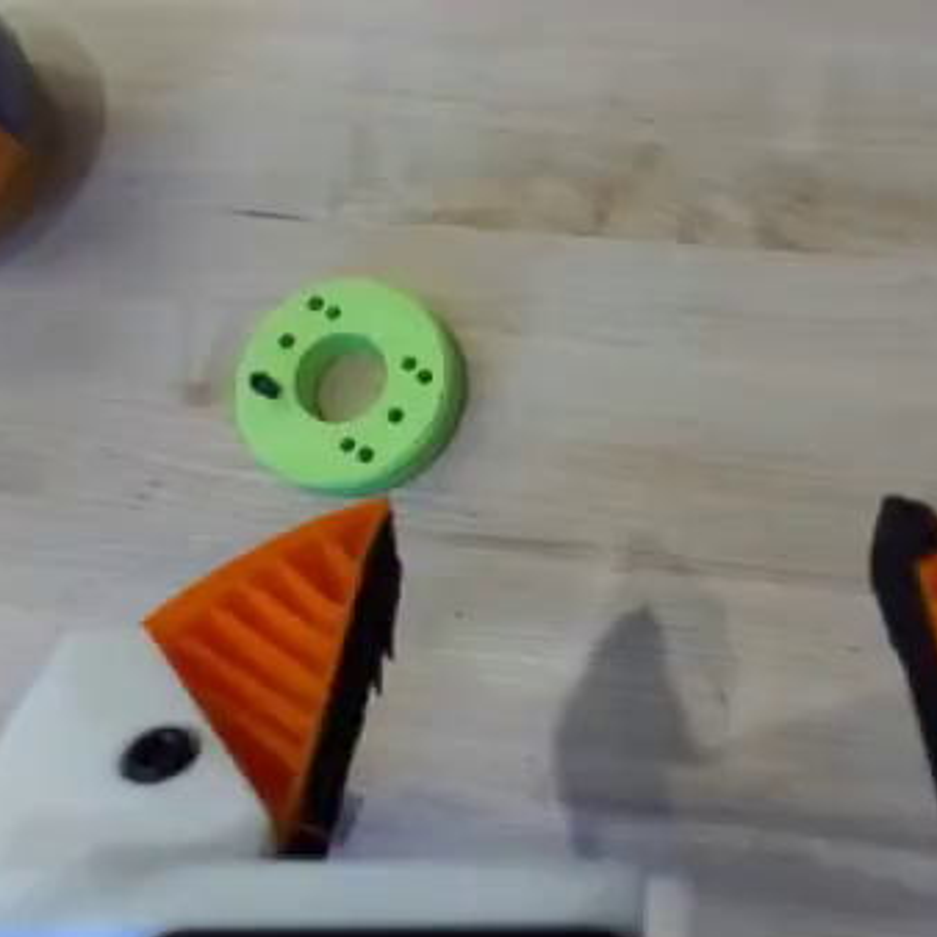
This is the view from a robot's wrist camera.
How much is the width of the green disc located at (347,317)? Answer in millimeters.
90mm
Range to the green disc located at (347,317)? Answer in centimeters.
40.5cm
